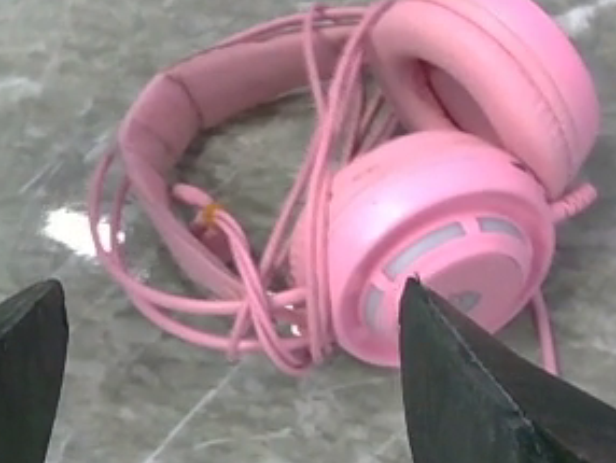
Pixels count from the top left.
> I'm checking: the surface at (485, 153) further than 200 mm from the camera? Format: JSON
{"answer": true}
> What is the depth value of the surface at (182, 123) (millimeters)? Format: JSON
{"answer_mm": 421}
> Please determine how far apart the surface at (70, 319) and the surface at (253, 283) are. Measure in millimeters. Format: JSON
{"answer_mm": 148}
> Depth estimate for the surface at (70, 319), please. Measure in millimeters. Format: JSON
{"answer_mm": 429}
> How far into the scene is the surface at (274, 136), counting from the camera (millimeters)? Format: JSON
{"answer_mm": 438}
> What distance is the surface at (160, 5) from the camera at (millimeters)? Format: JSON
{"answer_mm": 477}
